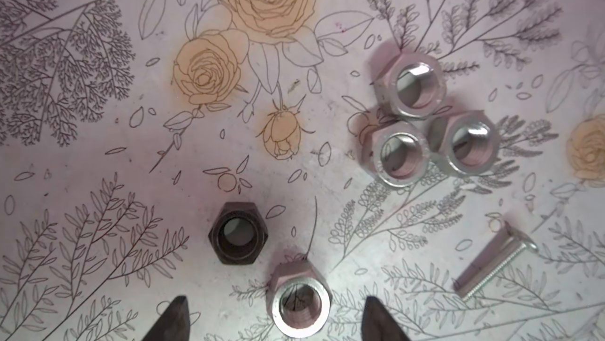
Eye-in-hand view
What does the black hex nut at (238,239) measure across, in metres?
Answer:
0.021
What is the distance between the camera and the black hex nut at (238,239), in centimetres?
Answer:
12.6
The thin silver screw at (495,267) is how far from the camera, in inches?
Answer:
5.2
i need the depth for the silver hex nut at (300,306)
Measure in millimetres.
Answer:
130
